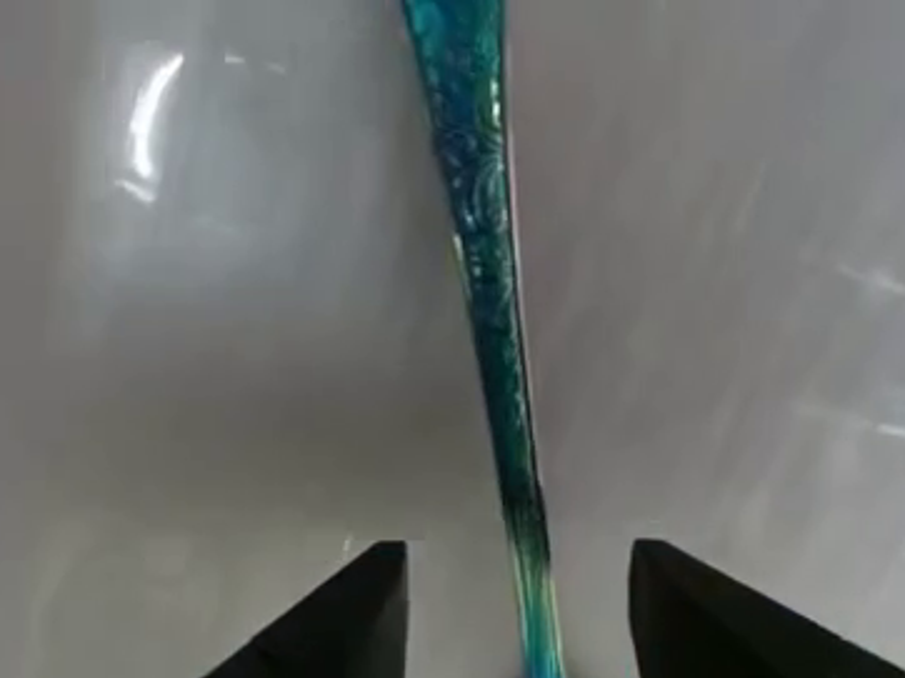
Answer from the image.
**lateral/vertical alignment correction for the iridescent fork at (491, 351)**
Left 0.6 cm, then up 2.7 cm.

**The iridescent fork at (491, 351) — how far ahead of the fingertips along the approach axis?**
2.1 cm.

